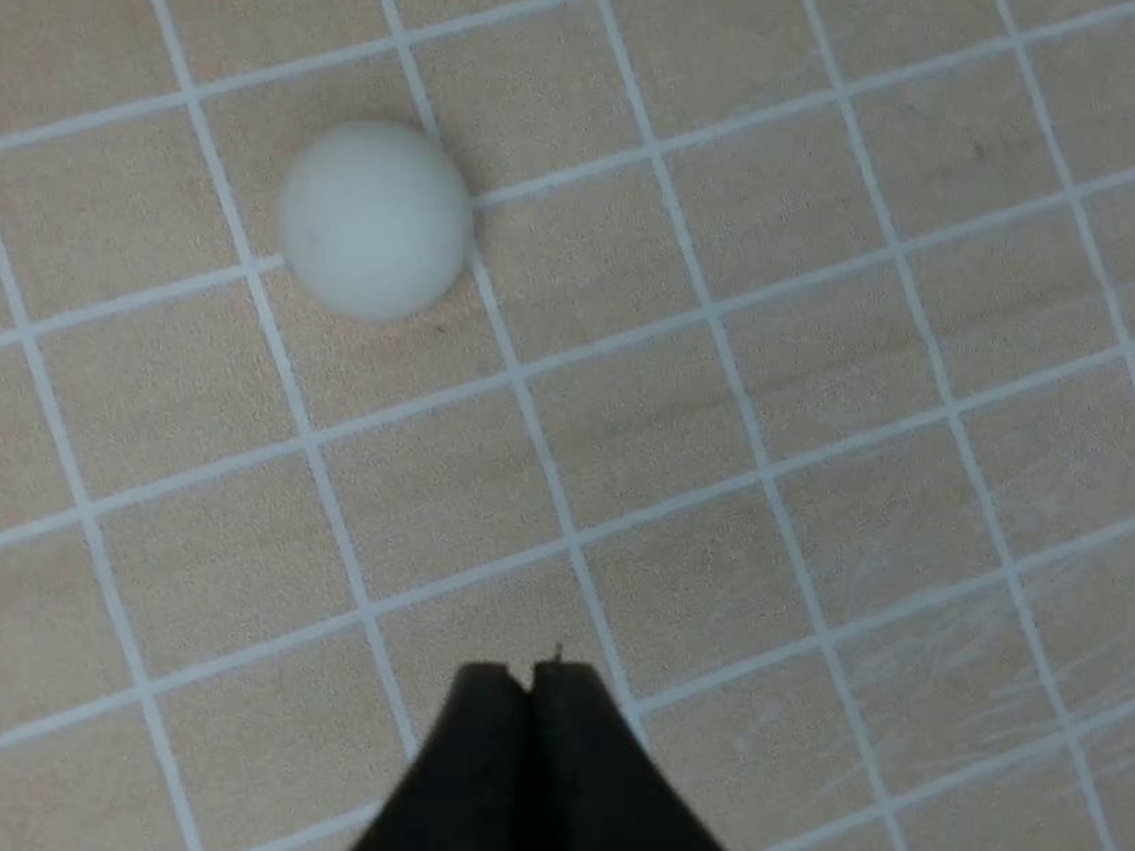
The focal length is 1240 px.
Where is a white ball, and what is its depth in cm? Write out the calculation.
Pixel: (373, 196)
Opposite edges: (375, 121), (375, 321)
Size in pixels = 321 - 121 = 200 px
Real size ≈ 3.9 cm
Depth = focal length · real size / size in pixels = 1240 · 3.9 / 200 = 24.2 cm
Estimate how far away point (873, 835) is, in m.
0.279
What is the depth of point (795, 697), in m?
0.279
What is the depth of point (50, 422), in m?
0.259
